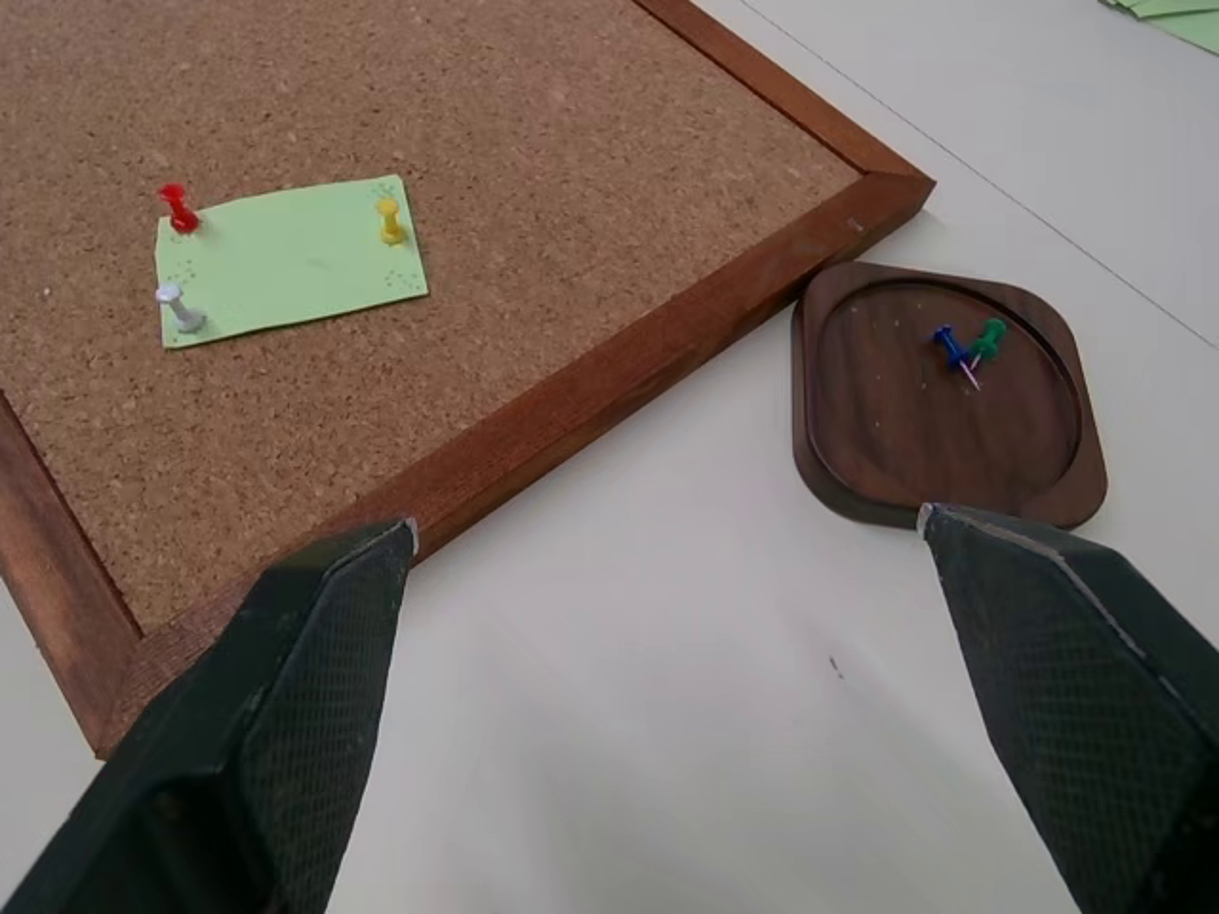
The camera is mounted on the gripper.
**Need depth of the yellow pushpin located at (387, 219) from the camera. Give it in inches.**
8.8in

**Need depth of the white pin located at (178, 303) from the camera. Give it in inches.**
7.9in

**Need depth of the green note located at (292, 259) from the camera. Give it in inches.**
8.7in

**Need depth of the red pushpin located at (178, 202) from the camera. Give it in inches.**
8.6in

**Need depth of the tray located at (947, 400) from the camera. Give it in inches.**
8.9in

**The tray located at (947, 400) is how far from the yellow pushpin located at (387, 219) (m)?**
0.178m

